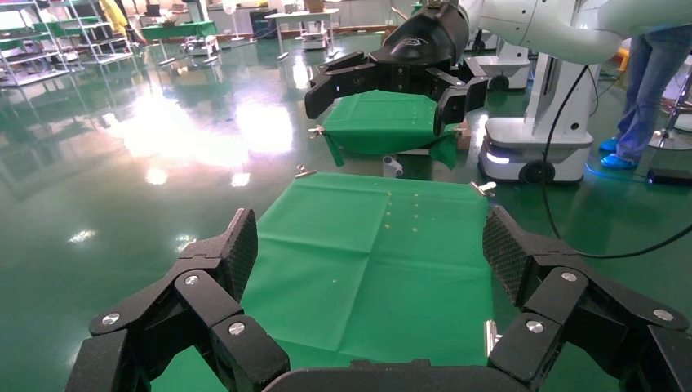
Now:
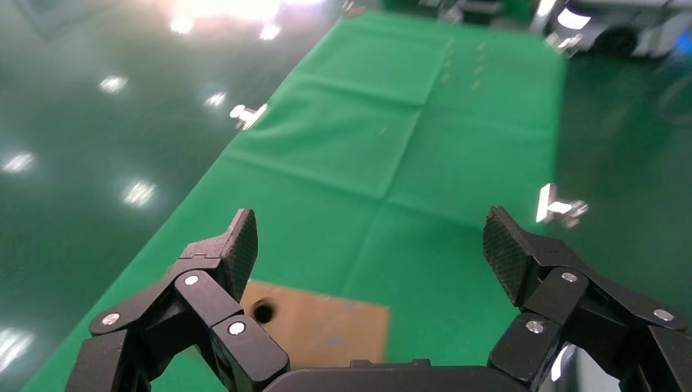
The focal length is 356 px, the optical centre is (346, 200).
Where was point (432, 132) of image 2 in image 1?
[379, 278]
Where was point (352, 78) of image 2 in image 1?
[304, 234]
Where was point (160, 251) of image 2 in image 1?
out of view
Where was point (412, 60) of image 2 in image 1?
[357, 213]
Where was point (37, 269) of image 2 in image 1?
out of view
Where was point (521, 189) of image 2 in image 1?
[467, 327]
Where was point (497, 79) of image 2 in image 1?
[433, 223]
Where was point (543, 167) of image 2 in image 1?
[482, 302]
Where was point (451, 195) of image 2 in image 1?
[403, 341]
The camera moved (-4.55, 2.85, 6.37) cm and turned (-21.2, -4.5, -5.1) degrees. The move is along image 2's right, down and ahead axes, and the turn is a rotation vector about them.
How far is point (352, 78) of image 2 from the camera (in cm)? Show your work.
Match in image 1: (304, 234)
Lens distortion: small
With the camera's turn undone = (304, 234) rotated by (21.2, 4.5, 5.1) degrees = (335, 97)
Disparity in y = 97 - 78 = 19 px
Pixels from centre = 97 - 200 = -103 px
Depth = (focal length · move down - pixels from centre · move ahead) / disparity = (356 · 2.85 - (-103) · 6.37) / 19 = (1014.6 - (-656.11)) / 19 = 1670.71 / 19 = 87.9 cm
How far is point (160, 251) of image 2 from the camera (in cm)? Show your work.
Match in image 1: out of view, so can't triangulate
Depth ≈ 60.3 cm
